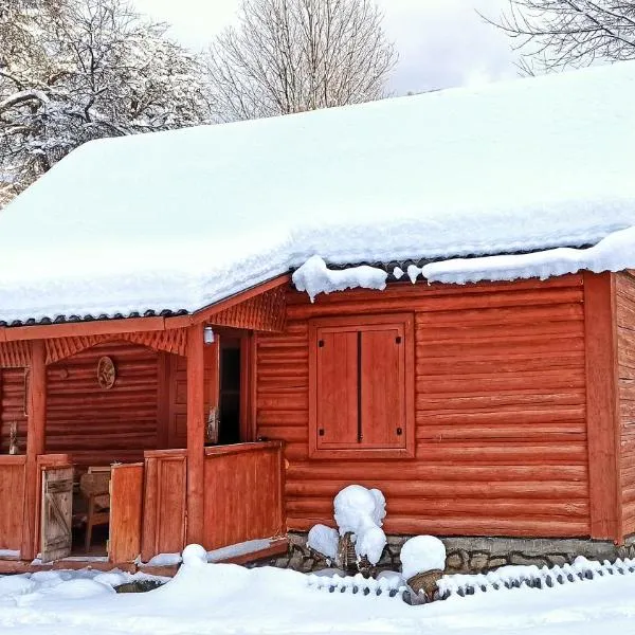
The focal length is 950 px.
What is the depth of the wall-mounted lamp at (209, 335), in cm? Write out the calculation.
Opposite edges: (209, 325), (209, 345)
Physical span ~ 21.2 cm
Span in pixels = 345 - 325 = 20 px
Depth = focal length * physical span / span in pixels = 950 * 21.2 / 20 = 1007.0 cm
